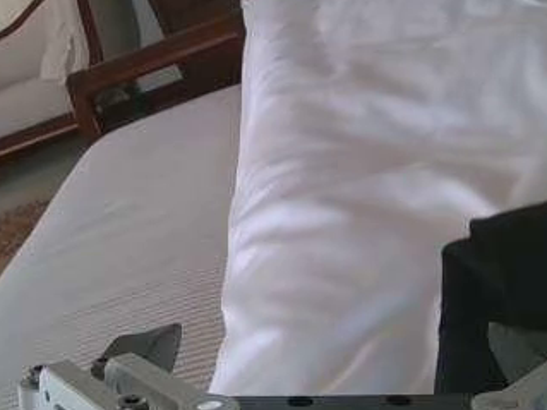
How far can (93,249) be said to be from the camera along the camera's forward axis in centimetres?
98.4

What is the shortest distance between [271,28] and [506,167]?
75.4 cm

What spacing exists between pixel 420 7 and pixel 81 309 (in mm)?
544

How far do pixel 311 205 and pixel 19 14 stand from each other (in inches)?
133.25

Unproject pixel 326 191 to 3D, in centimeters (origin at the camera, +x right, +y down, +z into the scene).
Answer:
(3.5, -0.9, 44.3)

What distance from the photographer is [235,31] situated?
1559mm

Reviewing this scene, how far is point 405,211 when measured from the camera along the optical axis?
38.0 centimetres

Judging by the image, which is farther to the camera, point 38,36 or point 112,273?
point 38,36

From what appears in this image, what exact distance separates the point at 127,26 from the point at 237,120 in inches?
83.10

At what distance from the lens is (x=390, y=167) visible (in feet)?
1.498

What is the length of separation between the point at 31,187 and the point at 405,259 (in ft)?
9.722

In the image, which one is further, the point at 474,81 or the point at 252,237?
the point at 474,81

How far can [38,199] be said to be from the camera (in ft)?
9.330

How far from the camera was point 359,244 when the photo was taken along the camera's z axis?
1.209 ft

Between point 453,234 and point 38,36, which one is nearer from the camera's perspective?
point 453,234

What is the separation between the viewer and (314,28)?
96.9cm

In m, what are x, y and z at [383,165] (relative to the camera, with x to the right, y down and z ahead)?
(0.076, -0.027, 0.464)

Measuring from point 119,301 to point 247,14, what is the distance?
2.878 ft

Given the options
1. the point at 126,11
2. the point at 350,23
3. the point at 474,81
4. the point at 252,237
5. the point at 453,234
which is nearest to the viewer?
the point at 453,234

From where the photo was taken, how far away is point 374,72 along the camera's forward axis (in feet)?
2.094

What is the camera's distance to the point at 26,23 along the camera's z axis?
131.99 inches

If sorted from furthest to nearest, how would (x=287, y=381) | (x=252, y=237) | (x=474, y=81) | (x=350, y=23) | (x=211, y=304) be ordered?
(x=350, y=23) > (x=211, y=304) > (x=474, y=81) > (x=252, y=237) > (x=287, y=381)

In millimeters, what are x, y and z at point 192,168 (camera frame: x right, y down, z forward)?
(-133, -61, 1130)
